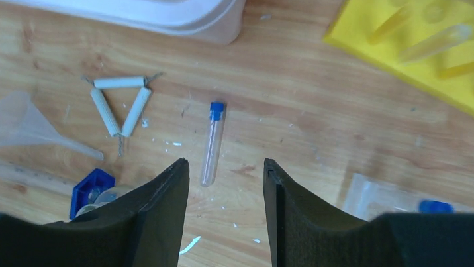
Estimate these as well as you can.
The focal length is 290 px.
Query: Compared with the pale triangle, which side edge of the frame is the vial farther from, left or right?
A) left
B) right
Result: A
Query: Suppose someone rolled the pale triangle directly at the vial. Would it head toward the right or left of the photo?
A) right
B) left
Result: A
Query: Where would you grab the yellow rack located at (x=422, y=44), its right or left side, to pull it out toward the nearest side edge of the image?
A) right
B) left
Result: A
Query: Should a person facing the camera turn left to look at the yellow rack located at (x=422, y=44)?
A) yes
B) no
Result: A
